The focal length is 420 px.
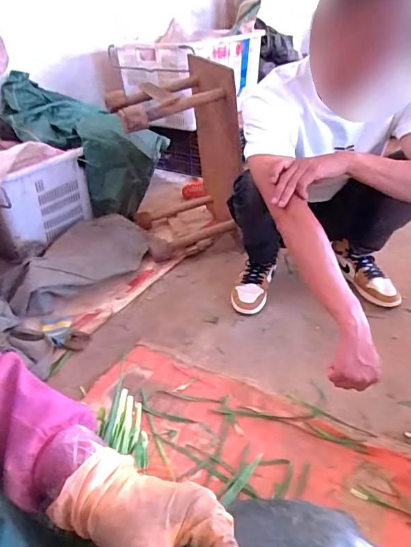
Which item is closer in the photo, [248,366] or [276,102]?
[276,102]

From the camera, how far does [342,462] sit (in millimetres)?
816

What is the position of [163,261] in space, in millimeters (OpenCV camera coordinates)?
(-137, -40, 1374)

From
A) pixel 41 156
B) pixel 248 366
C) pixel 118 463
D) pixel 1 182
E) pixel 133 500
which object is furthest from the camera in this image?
pixel 41 156

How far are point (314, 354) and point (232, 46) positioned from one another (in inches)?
50.16

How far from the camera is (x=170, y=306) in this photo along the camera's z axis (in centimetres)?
124.0

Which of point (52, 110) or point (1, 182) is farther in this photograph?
point (52, 110)

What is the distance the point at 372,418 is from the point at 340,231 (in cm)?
54.1

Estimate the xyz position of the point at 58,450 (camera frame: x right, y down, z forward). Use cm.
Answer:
(-10.7, 13.0, 30.9)

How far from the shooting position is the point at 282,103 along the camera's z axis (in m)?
0.916

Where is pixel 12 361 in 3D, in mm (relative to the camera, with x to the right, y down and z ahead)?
(-169, 77, 366)

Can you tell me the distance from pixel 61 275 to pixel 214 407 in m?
0.563

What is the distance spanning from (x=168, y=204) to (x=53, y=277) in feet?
2.143

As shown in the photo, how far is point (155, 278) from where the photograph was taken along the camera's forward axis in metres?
1.339

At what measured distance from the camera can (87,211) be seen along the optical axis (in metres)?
1.450

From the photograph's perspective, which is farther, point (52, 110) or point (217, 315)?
point (52, 110)

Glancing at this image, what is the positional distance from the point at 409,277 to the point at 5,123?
1.375m

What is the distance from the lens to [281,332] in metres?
1.147

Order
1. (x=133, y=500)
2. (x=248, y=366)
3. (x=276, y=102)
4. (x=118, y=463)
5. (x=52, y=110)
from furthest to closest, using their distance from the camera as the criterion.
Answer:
1. (x=52, y=110)
2. (x=248, y=366)
3. (x=276, y=102)
4. (x=118, y=463)
5. (x=133, y=500)

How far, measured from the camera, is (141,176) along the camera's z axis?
60.08 inches

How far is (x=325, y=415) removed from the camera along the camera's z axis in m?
0.889

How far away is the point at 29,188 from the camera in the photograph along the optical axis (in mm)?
1203

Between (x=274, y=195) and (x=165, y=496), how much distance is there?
2.157ft
